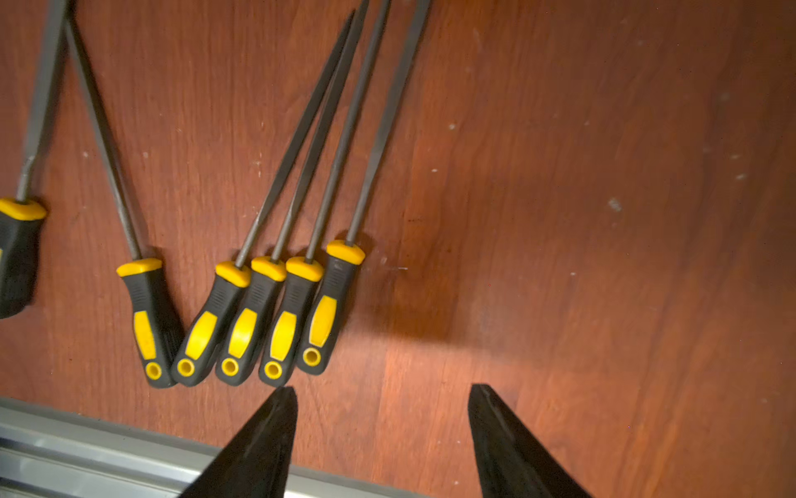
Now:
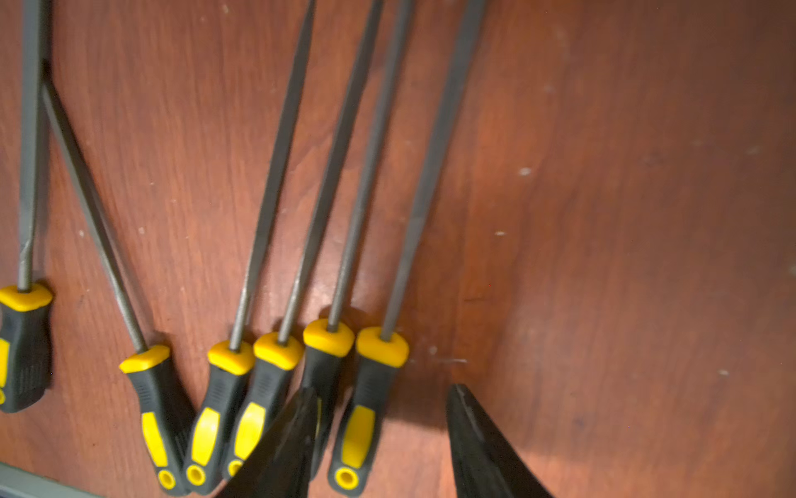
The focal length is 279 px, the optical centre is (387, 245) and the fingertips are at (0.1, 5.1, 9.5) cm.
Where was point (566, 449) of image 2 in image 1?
[475, 336]
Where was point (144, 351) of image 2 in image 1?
[140, 259]
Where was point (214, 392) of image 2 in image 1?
[216, 299]
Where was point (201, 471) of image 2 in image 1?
[191, 364]
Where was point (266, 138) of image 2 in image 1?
[265, 86]
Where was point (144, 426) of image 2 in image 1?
[136, 323]
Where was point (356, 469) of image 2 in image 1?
[320, 348]
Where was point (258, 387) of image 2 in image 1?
[253, 296]
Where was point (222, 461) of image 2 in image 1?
[213, 358]
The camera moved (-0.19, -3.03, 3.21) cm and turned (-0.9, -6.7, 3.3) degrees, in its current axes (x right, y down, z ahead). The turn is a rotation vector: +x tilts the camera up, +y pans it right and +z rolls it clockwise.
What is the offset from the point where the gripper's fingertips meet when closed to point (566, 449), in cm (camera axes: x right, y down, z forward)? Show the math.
In image 1: (475, 336)
Lens distortion: small
Without the rotation = (475, 336) rotated by (0.9, 6.7, -3.3) degrees = (517, 329)
Disparity in y = 329 - 449 = -120 px
Pixels from centre = 329 - 245 = 84 px
Depth = (focal length * move down - pixels from centre * move ahead) / disparity = (279 * (-3.03) - 84 * 3.21) / (-120) = (-845.37 - 269.64) / (-120) = -1115.01 / (-120) = 9.3 cm
Right of the camera ~ 6.0 cm
Down from the camera ~ 6.4 cm
From the fingertips = (right, down, depth) - fingertips = (6.0, 6.4, 9.3) - (0.1, 5.1, 9.5) = (5.9, 1.3, -0.2) cm
Between the fingers? no
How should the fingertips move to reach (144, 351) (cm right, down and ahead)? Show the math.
In image 1: (140, 259)
Lens distortion: small
Without the rotation = (140, 259) rotated by (0.9, 6.7, -3.3) degrees = (194, 266)
Disparity in y = 266 - 351 = -85 px
Pixels from centre = 266 - 245 = 21 px
Depth = (focal length * move down - pixels from centre * move ahead) / disparity = (279 * (-3.03) - 21 * 3.21) / (-85) = (-845.37 - 67.41) / (-85) = -912.78 / (-85) = 10.7 cm
Right of the camera ~ -9.3 cm
Down from the camera ~ 3.8 cm
From the fingertips = (right, down, depth) - fingertips = (-9.3, 3.8, 10.7) - (0.1, 5.1, 9.5) = (-9.4, -1.3, 1.2) cm
Between the fingers? no
